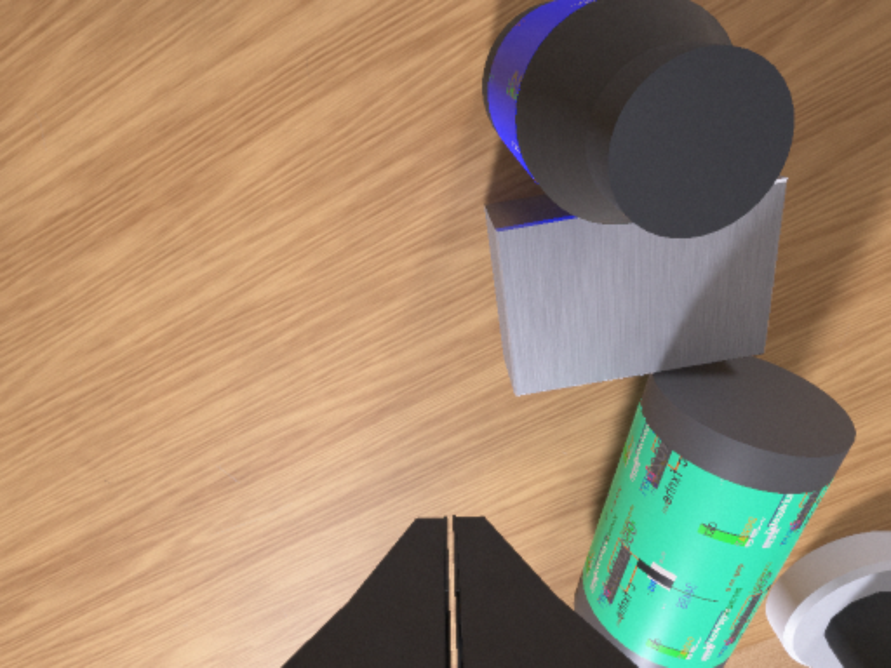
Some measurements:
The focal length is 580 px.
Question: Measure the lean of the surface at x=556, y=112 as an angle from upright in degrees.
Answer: about 26 degrees

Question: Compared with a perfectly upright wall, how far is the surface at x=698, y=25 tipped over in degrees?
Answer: about 26 degrees

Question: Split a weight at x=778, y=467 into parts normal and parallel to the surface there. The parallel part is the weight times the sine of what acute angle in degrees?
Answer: about 11 degrees

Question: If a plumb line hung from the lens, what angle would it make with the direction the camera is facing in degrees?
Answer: about 29 degrees

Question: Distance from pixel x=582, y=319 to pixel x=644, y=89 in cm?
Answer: about 11 cm

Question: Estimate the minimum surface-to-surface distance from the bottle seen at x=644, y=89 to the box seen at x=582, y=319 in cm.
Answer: about 1 cm

